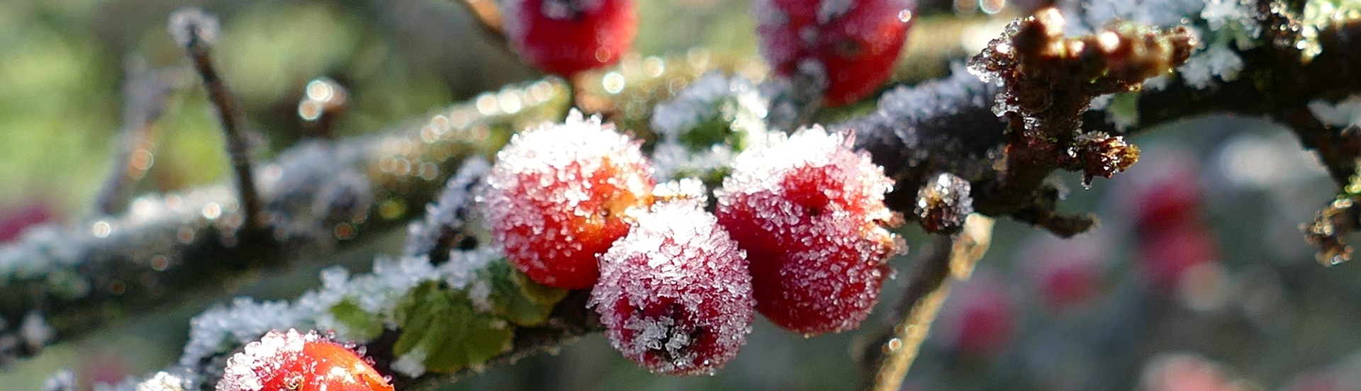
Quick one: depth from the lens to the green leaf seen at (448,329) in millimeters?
69

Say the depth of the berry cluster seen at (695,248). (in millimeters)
61

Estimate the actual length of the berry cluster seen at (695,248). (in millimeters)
20

